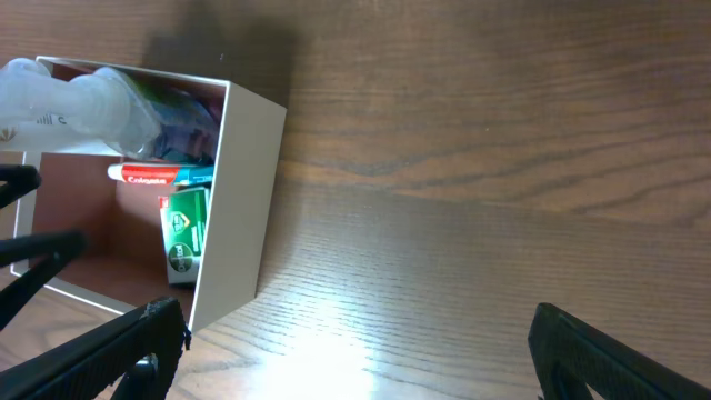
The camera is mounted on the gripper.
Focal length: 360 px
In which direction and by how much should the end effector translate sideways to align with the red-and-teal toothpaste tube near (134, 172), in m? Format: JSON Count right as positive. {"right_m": -0.219}
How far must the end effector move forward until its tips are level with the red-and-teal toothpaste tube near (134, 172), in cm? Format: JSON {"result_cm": 26.3}
